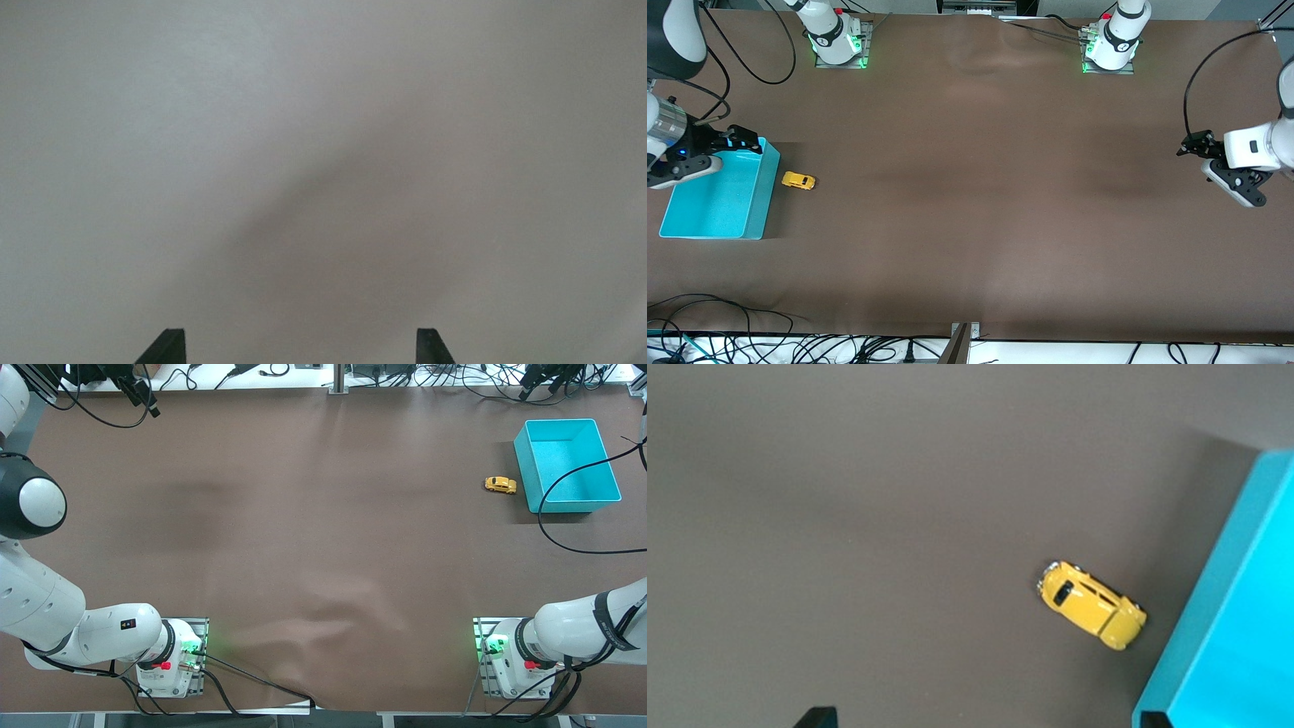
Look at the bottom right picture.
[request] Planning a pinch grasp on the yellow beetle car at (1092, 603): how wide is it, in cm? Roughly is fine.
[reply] 5
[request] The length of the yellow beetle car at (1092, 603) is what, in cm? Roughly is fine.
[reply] 11
